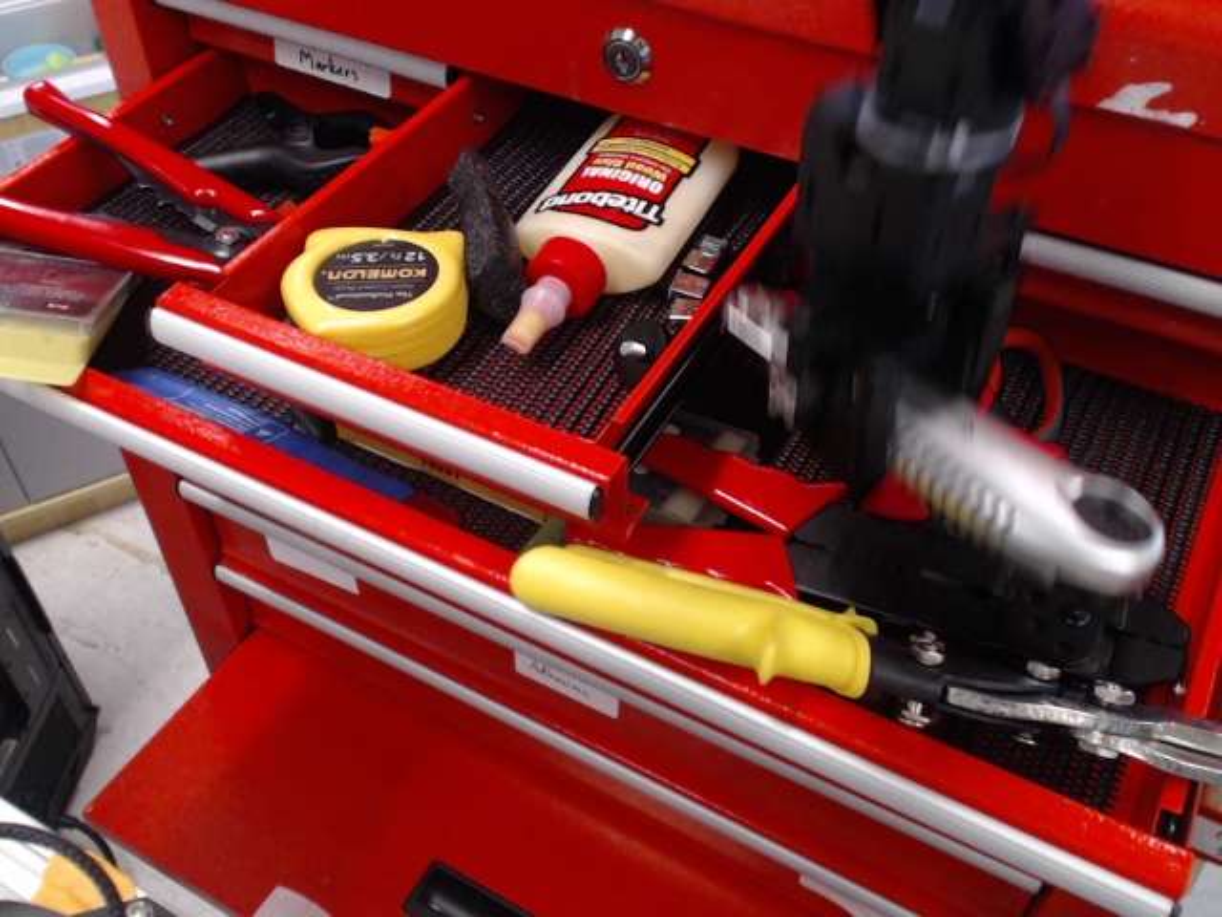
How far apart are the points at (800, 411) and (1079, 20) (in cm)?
11.5
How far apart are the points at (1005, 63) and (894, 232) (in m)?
0.049
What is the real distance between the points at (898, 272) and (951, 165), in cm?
3.7
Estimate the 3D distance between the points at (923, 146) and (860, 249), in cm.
4.0
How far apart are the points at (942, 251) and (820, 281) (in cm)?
3.4
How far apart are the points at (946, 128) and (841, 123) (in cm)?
3.0
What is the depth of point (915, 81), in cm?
27.8
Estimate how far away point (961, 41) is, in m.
0.264
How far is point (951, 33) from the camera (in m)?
0.265
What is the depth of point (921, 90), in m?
0.278
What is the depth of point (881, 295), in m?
0.314
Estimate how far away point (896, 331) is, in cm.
33.1
